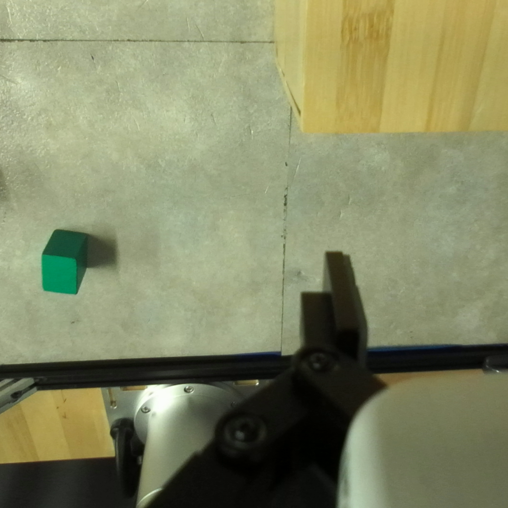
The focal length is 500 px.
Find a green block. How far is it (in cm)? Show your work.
Pixel: (66, 247)
Edges: (60, 292), (68, 231)
Size in the image = √((68 - 60)² + (292 - 231)²) = 62 px
Real size ≈ 5.3 cm
Distance from the camera = focal length × real size / size in the image = 500 × 5.3 / 62 = 42.7 cm
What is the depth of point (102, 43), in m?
0.357
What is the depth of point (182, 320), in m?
0.498
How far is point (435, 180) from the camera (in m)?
0.438
